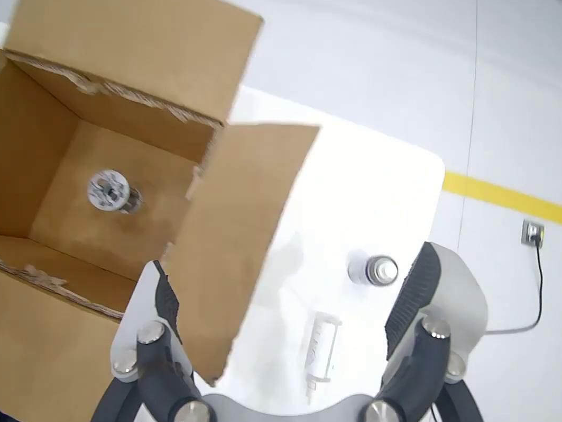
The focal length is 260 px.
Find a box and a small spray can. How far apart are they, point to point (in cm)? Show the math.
Box: pixel (114, 69), depth: about 27.0 cm
Small spray can: pixel (380, 269), depth: about 33.5 cm
Difference in the image plane: about 38.9 cm
Depth difference = 33.5 - 27.0 = 6.5 cm
Straight-line distance = sqrt(difference in the image plane^2 + depth difference^2) = sqrt(38.9^2 + 6.5^2) = 39.4 cm
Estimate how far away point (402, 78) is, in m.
1.12
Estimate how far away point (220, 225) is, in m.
0.22
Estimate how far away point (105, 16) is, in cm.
26.4
